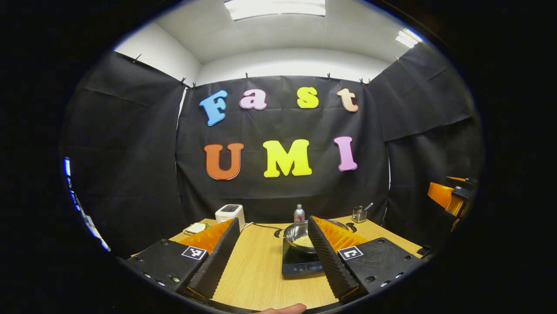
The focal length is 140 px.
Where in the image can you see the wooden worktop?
(265, 266)

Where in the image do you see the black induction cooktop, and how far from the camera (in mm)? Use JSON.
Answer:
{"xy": [300, 263], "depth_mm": 329}

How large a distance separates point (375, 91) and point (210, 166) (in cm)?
167.3

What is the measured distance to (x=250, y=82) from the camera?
1.044 meters

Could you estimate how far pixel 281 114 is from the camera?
1018 mm

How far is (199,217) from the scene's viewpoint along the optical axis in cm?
87.1

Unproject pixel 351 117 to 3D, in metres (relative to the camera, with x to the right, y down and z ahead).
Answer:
(0.623, -0.417, 1.011)

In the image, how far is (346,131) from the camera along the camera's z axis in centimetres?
100.0

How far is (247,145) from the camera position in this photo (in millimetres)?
994

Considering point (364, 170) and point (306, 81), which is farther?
point (306, 81)

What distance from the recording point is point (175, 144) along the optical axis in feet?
2.876

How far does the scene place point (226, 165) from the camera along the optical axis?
0.963m

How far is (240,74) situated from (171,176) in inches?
51.57

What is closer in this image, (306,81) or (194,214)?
(194,214)

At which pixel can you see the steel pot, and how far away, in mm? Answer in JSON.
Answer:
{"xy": [298, 233], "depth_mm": 506}

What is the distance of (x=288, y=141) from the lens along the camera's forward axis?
39.56 inches

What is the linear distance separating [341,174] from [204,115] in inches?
47.78

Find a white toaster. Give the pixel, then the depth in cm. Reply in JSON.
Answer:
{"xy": [230, 214], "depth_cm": 61.2}

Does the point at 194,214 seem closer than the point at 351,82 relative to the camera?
Yes

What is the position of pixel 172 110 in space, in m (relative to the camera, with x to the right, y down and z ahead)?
(-0.874, -0.470, 0.839)

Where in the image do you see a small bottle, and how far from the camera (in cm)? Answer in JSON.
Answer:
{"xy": [298, 214], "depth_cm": 67.2}

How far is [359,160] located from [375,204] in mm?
424
